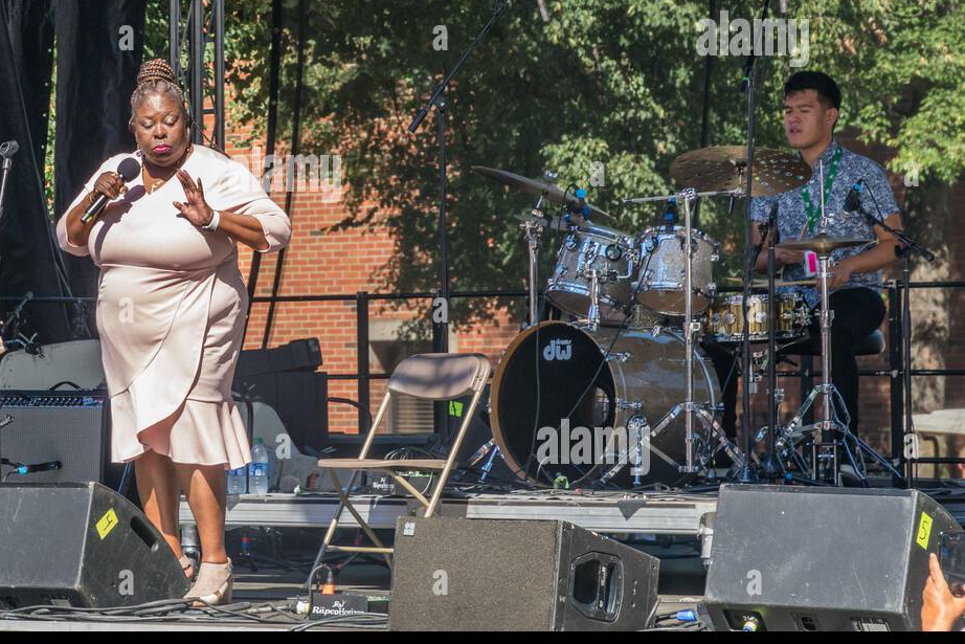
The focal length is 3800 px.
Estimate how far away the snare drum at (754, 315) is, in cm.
1437.5
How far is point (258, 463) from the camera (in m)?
14.797
